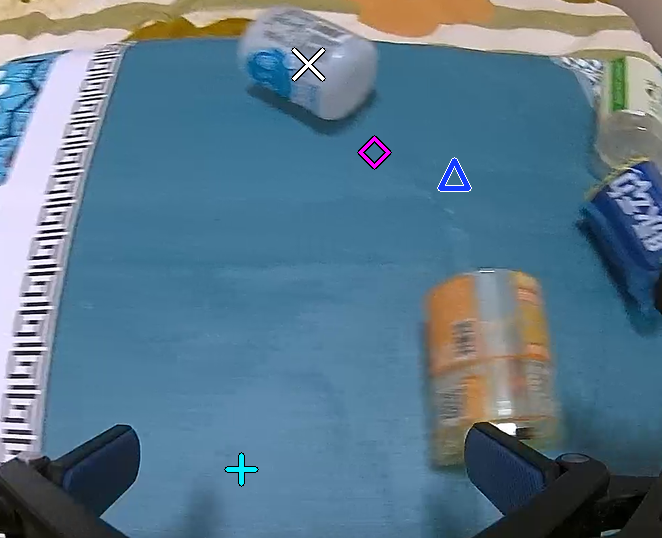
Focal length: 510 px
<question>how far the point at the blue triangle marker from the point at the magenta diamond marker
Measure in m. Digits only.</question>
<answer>0.053</answer>
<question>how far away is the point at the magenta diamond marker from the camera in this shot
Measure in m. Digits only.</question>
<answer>0.323</answer>
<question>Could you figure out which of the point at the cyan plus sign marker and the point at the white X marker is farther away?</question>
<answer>point at the white X marker</answer>
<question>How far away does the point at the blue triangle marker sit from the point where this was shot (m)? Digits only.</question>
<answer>0.321</answer>
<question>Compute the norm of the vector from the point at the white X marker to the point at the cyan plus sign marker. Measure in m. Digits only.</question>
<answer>0.231</answer>
